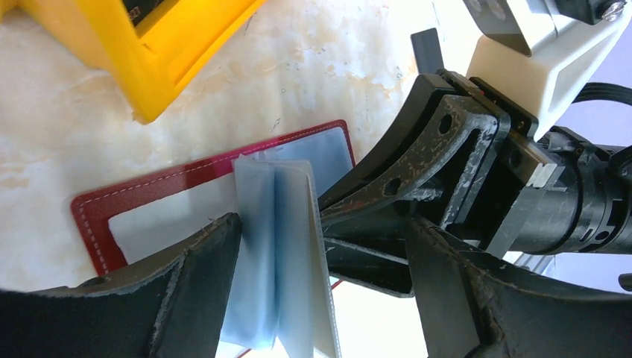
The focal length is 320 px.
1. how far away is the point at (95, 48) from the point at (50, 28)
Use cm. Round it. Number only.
5
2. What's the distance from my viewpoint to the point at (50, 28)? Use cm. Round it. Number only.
11
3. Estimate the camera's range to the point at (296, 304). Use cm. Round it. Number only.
14
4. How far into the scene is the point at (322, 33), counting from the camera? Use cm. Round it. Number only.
21
